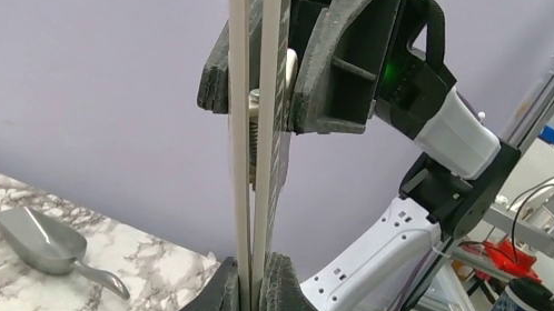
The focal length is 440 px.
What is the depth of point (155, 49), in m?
0.676
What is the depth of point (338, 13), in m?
0.148
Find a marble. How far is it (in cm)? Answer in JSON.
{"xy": [1, 300], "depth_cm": 53.6}
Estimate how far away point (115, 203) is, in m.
0.802
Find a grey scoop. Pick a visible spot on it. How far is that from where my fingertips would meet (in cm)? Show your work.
Where the fingertips would meet: pixel (255, 266), depth ≈ 14.9 cm
Grey scoop: pixel (48, 246), depth ≈ 63.9 cm
Forward = object depth - fingertip depth = 63.9 - 14.9 = 49.0 cm
Right of the fingertips ≈ -32.9 cm
Down from the fingertips ≈ 3.1 cm
Distance = √(forward² + right² + down²) = √(49.0² + (-32.9)² + 3.1²) = 59.1 cm
